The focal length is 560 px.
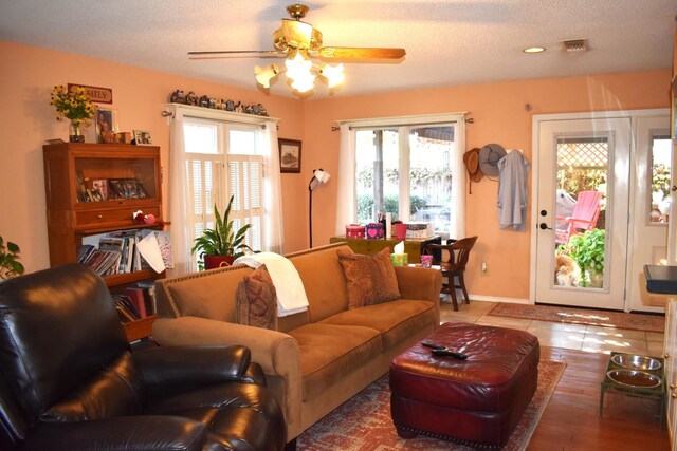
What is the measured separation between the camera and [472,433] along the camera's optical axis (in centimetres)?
277

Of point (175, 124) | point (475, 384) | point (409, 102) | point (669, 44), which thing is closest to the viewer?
point (475, 384)

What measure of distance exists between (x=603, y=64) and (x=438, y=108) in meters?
1.83

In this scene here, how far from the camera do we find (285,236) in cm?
705

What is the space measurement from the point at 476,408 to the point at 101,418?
1724mm

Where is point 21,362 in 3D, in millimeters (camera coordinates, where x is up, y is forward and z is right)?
(-472, 1905, -1087)

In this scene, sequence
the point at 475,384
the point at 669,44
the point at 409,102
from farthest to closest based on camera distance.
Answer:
the point at 409,102 > the point at 669,44 > the point at 475,384

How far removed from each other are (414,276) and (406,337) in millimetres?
664

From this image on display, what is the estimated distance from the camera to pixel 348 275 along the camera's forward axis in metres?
4.20

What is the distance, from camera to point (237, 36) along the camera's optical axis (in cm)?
397

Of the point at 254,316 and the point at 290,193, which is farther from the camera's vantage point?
the point at 290,193

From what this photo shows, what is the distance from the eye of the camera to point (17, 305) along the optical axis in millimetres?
1989

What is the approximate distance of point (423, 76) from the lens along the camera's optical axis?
560 cm

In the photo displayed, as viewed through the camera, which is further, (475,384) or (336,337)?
(336,337)

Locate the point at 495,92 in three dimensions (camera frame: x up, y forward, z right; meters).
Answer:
(1.46, 6.08, 1.72)

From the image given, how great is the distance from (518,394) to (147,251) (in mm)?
3124

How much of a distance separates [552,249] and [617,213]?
730 mm

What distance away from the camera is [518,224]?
602 cm

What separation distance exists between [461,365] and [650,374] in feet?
4.18

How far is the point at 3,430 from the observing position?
5.83 ft

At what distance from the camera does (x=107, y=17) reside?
3467 mm

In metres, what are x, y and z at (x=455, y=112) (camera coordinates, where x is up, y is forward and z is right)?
(1.28, 6.27, 1.32)

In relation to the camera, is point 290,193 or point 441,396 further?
point 290,193
